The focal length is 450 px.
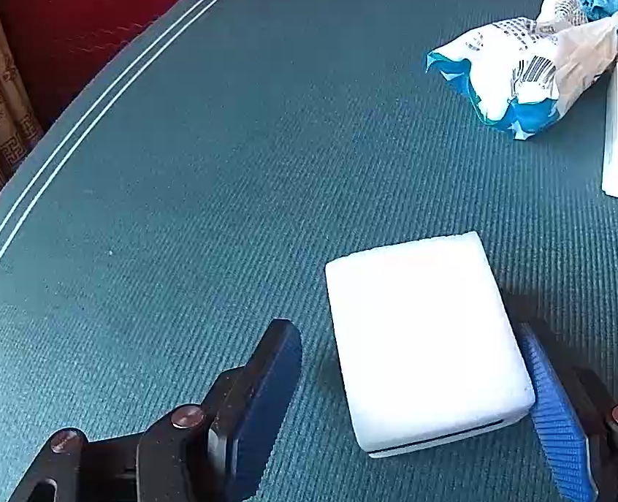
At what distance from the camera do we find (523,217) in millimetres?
155

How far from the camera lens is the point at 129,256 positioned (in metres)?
0.18

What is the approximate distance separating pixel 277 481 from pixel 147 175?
0.15 m

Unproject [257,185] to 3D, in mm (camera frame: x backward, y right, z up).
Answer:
(-189, -22, 27)

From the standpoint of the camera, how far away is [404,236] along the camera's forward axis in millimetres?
160

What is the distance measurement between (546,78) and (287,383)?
13.9 cm

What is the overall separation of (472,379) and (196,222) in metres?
0.13

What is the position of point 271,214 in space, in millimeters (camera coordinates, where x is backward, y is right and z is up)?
(-177, -15, 14)

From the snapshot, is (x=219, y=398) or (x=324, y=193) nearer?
(x=219, y=398)

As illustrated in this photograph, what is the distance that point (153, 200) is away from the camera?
195 millimetres

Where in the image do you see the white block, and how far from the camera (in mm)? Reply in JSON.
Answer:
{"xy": [427, 344], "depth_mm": 102}

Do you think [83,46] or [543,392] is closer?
[543,392]

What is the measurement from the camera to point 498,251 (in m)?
0.15

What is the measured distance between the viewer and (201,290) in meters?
0.16

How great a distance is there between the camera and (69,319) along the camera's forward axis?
163mm

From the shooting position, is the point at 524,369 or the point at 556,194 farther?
the point at 556,194

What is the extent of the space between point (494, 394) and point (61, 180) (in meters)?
0.23

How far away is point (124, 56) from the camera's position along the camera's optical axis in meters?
0.29
